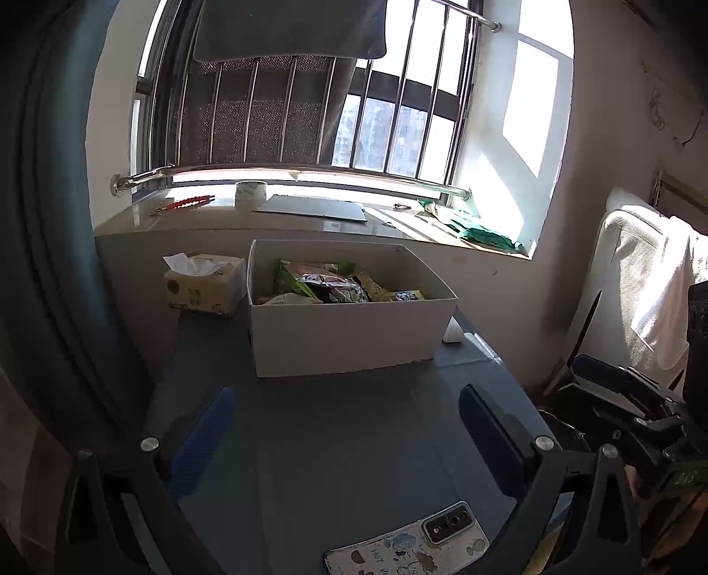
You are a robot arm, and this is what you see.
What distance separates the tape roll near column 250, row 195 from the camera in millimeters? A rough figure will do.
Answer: About 699 mm from the camera.
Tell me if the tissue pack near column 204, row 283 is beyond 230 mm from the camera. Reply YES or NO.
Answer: YES
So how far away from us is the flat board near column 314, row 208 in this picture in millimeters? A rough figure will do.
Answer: About 674 mm from the camera.
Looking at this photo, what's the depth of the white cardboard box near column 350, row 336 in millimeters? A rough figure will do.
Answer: I'd estimate 348 mm.
